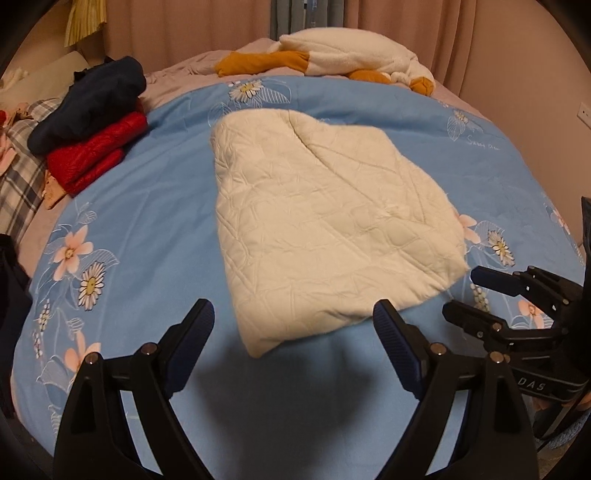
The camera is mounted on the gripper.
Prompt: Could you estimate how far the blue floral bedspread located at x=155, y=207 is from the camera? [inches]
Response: About 11.3 in.

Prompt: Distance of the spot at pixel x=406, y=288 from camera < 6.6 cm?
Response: Nope.

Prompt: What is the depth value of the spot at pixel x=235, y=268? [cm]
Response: About 17.9 cm.

